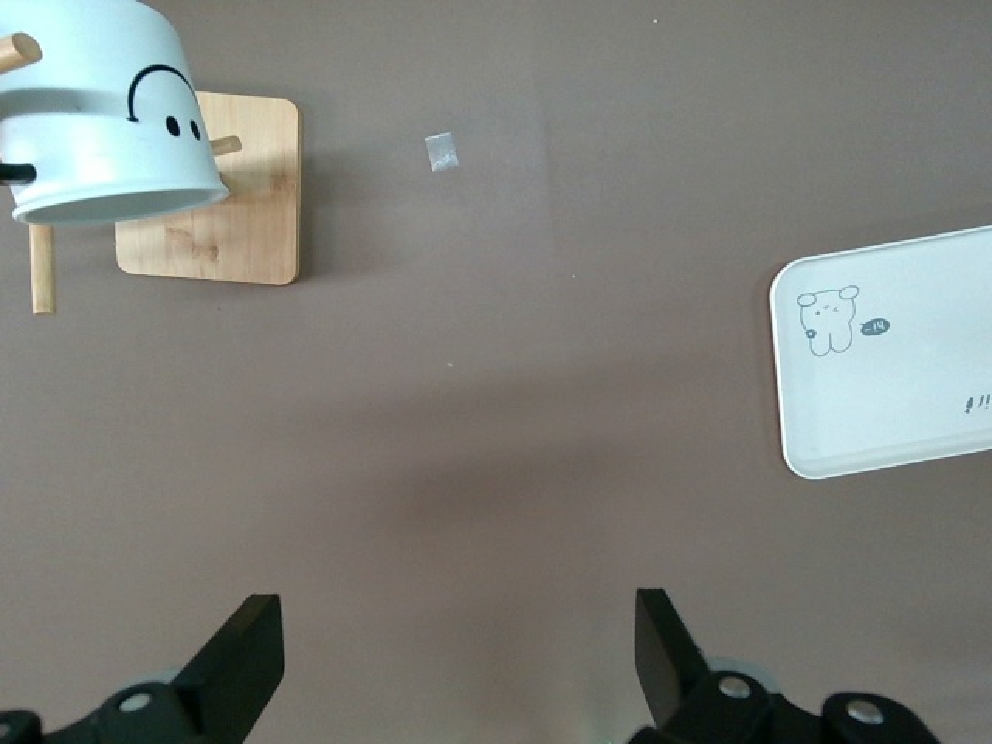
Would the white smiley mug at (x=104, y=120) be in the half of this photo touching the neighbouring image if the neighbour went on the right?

no

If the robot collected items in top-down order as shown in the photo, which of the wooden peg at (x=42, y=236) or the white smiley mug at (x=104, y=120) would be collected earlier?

the white smiley mug

